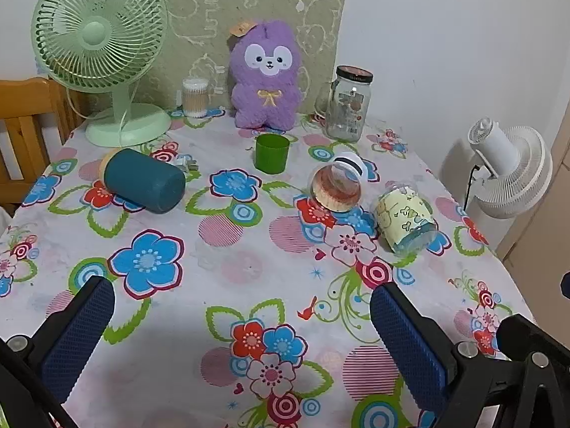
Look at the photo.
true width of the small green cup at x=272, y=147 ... 1.9 inches
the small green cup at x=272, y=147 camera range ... 19.4 inches
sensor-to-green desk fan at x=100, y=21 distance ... 13.9 inches
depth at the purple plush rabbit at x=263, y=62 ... 21.5 inches
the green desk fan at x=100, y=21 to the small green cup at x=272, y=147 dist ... 13.1 inches
